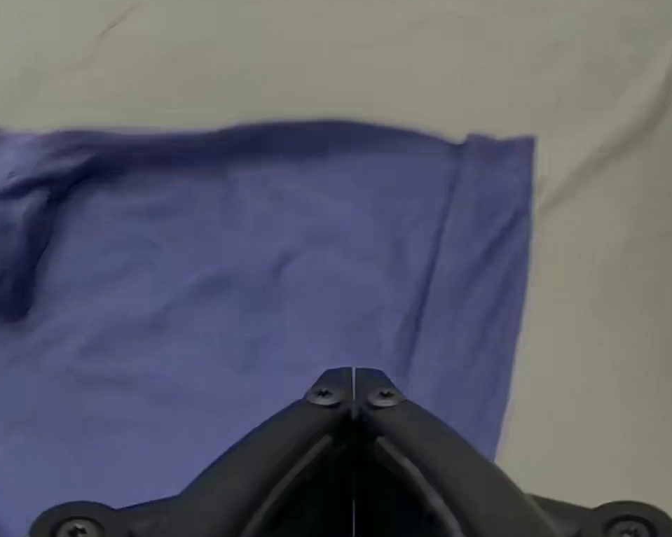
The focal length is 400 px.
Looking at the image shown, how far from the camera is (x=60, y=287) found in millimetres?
222

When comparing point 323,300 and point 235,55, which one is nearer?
point 323,300

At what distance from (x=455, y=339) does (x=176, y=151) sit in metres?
0.217

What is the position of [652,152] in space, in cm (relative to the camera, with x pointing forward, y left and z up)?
(25.3, -26.5, 8.6)

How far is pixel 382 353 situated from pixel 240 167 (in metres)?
0.149

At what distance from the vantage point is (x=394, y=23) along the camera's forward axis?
0.318 metres

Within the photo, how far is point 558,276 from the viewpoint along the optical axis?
21.8 centimetres

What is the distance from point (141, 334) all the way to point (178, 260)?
0.049 metres

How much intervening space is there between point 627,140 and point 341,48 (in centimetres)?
25.8

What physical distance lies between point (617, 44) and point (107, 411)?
0.549 metres

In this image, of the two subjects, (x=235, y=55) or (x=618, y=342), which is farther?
(x=235, y=55)

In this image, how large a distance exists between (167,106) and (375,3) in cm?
22.7

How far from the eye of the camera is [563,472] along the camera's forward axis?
17.5cm

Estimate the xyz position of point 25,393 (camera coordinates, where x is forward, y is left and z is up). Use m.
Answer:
(0.195, 0.191, -0.086)

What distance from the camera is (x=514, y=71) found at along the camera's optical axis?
0.290 m

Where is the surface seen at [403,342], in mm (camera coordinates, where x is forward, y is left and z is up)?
(206, -35, -40)

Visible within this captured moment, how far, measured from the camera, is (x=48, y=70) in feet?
1.040

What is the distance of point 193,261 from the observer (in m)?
0.228

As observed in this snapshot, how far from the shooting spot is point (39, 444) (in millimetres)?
186

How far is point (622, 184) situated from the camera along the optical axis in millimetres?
242
